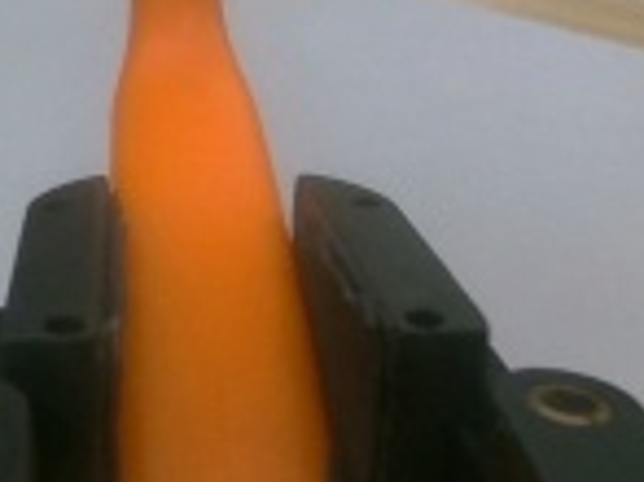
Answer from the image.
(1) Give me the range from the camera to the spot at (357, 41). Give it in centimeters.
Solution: Around 37.3 centimeters.
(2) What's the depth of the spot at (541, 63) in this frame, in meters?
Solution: Around 0.366 meters.
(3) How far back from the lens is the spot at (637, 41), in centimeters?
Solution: Around 43.3 centimeters.
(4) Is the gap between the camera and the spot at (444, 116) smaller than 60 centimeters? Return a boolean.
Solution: True
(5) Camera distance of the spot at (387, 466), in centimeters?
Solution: Around 8.1 centimeters.
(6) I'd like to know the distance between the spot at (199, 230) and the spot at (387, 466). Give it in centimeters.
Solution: Around 3.1 centimeters.
